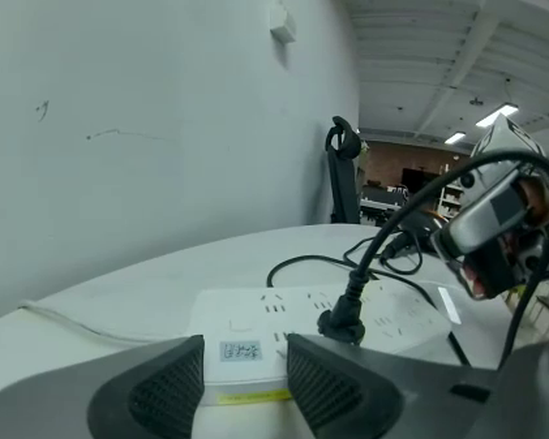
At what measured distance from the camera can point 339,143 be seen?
88.6 cm

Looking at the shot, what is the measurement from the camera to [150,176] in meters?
0.265

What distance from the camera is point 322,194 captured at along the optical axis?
1119 mm

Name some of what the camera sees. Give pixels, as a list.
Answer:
- power strip [247, 322]

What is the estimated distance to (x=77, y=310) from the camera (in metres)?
0.132

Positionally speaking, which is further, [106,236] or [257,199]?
[257,199]

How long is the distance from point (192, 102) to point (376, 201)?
4268 millimetres

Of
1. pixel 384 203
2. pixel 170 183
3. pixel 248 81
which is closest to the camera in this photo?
pixel 170 183

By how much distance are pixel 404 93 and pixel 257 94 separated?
399.4 cm

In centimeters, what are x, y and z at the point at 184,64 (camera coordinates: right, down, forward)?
(-14.5, -27.3, 27.4)

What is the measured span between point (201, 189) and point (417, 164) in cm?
600.8

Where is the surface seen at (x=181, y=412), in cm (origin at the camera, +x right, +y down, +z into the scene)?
(-3.9, 8.6, 5.7)

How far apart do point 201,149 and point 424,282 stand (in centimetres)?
44.6

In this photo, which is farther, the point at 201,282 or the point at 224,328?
the point at 201,282

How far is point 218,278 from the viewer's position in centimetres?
24.1

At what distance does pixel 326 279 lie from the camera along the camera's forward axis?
265mm

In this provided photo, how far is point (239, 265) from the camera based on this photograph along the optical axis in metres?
0.282

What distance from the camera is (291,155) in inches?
27.17
